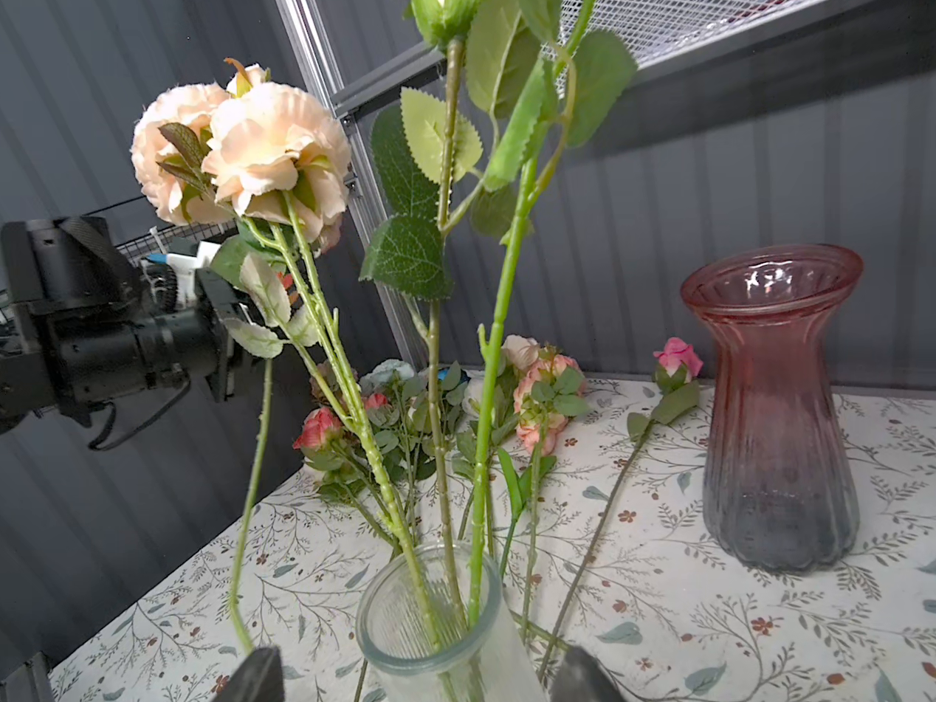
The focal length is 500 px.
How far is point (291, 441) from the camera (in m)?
0.857
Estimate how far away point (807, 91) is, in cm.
46.4
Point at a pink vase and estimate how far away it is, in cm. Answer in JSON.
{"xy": [782, 502], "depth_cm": 35.2}
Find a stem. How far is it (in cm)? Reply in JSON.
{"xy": [644, 437], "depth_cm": 56.9}
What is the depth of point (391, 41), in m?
0.730
